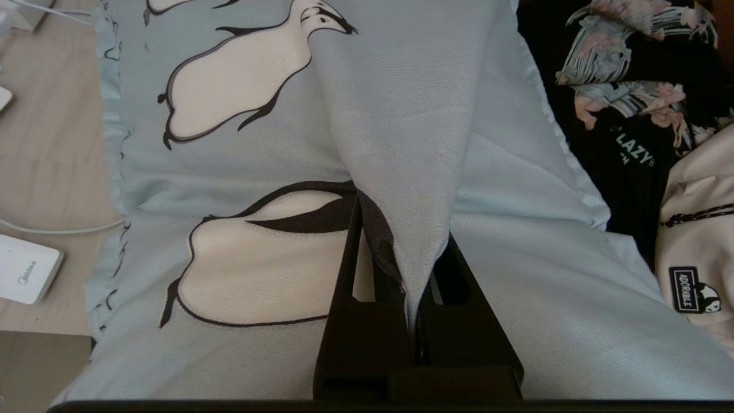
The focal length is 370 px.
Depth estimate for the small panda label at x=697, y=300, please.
around 0.37m
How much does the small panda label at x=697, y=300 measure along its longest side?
around 0.05m
